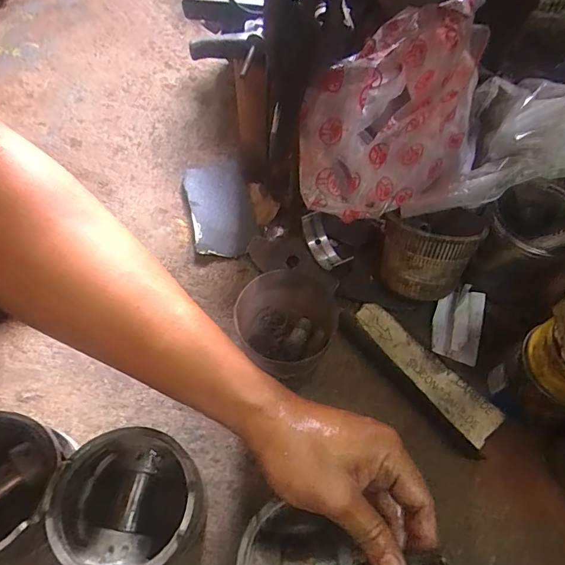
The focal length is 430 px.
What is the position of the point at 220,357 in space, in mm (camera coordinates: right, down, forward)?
(-39, 47, 272)

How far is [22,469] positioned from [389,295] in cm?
34.9

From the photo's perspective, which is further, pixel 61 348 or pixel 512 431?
pixel 61 348

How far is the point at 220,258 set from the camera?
483mm

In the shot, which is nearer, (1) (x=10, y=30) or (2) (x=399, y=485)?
(2) (x=399, y=485)

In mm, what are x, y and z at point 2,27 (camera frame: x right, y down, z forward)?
(-455, -415, 711)

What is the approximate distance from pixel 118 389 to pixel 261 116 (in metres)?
0.32

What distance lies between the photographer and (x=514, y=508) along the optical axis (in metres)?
0.37

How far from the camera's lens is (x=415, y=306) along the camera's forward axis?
445mm

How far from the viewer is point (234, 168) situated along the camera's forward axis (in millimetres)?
553

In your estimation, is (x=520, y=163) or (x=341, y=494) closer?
(x=341, y=494)

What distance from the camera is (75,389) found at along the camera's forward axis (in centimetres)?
40.8

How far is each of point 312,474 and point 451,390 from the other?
0.670ft

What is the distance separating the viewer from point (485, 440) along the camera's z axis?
38.8 cm

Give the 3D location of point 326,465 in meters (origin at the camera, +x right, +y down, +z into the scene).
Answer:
(0.026, 0.109, 0.259)

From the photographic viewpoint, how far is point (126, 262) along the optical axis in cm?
27.0

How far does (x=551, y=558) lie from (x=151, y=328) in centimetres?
36.8

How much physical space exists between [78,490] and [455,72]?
1.442 feet

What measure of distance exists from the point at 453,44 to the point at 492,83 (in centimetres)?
13.5

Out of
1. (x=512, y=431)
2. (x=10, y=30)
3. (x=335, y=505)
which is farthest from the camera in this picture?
(x=10, y=30)

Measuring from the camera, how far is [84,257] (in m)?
0.26

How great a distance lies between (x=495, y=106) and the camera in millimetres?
449

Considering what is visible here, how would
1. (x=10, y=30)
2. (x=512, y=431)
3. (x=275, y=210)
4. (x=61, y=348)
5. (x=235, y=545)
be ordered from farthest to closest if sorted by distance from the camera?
(x=10, y=30), (x=275, y=210), (x=61, y=348), (x=512, y=431), (x=235, y=545)
